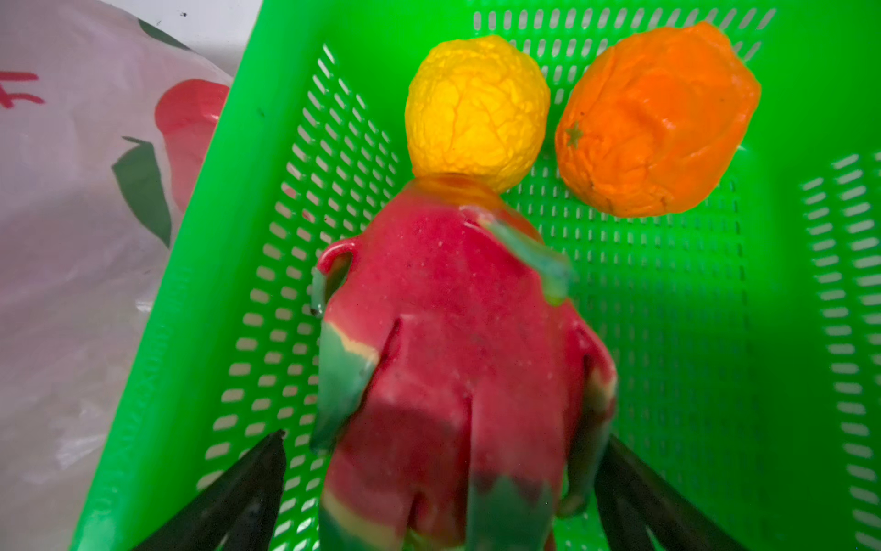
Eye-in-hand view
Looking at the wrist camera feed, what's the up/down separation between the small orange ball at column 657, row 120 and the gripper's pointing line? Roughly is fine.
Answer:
8 cm up
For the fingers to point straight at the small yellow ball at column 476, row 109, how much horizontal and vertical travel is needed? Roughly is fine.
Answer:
2 cm to the right, then 9 cm up
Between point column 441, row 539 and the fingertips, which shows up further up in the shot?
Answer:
The fingertips
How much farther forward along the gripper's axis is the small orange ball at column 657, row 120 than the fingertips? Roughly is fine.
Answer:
6 cm
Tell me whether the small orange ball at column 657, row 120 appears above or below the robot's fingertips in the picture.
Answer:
Above
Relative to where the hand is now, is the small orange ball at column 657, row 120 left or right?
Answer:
Right
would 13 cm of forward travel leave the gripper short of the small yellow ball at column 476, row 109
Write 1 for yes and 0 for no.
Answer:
0
